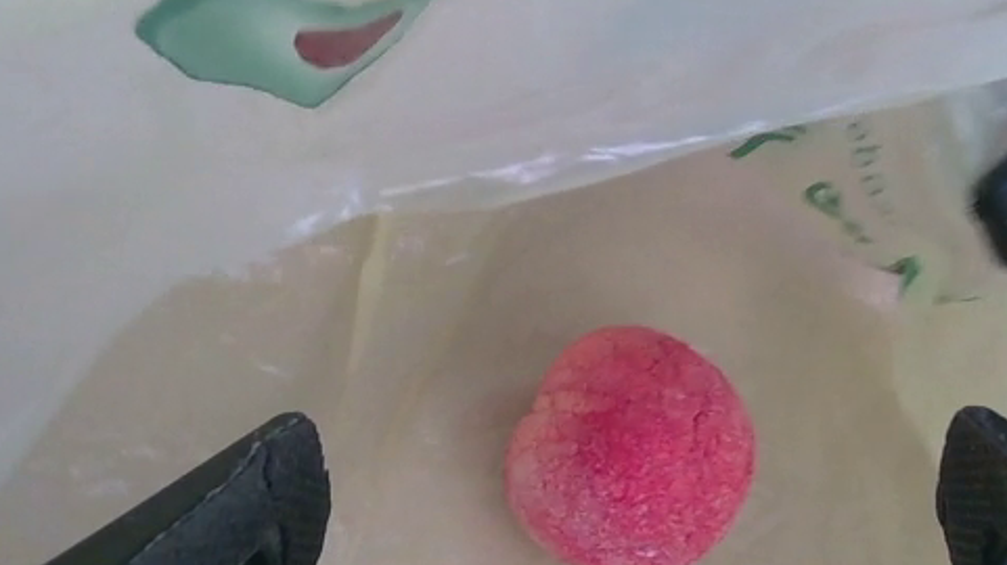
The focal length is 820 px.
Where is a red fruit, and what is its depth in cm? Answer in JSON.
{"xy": [631, 453], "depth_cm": 18.1}
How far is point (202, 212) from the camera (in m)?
0.219
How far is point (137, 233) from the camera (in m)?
0.211
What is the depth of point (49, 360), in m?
0.189
